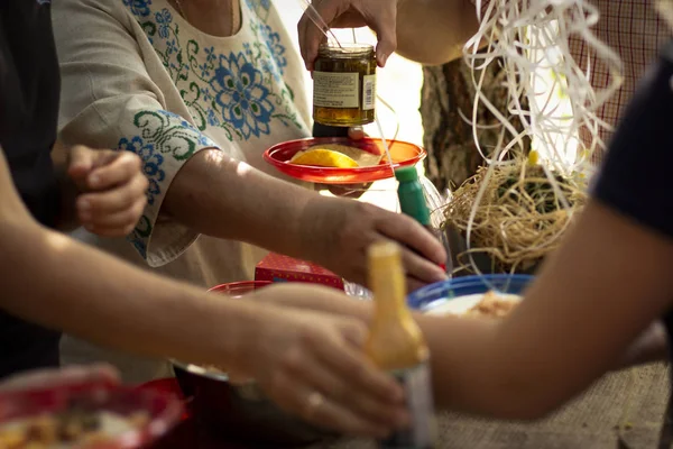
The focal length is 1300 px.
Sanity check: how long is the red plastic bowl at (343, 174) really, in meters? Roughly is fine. 0.20 m.
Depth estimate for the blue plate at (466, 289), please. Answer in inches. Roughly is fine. 51 in.
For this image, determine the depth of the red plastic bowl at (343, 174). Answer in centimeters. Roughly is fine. 160 cm.
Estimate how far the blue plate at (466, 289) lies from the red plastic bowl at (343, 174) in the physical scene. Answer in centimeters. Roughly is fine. 36 cm.
